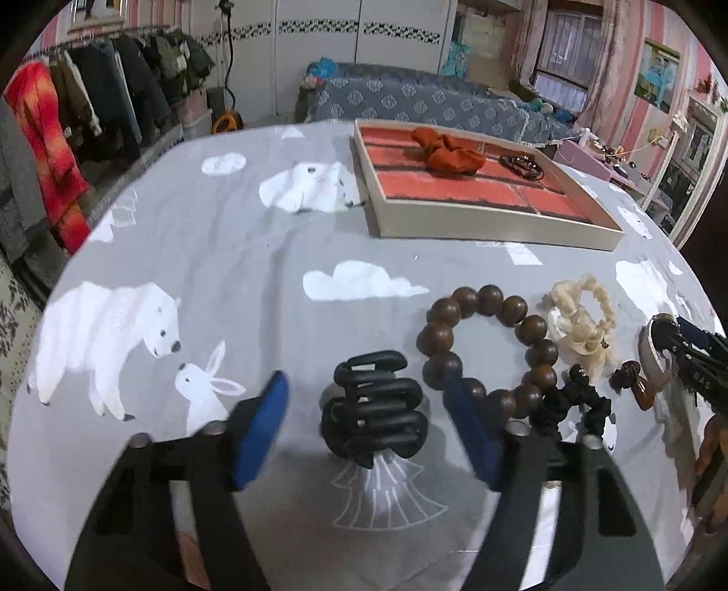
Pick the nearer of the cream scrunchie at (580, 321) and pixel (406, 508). pixel (406, 508)
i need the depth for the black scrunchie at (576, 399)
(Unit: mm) 126mm
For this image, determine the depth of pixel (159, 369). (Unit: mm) 131mm
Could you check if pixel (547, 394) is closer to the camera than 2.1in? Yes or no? no
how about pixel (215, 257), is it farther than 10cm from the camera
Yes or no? yes
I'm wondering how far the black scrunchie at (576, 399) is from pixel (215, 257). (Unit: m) 0.269m
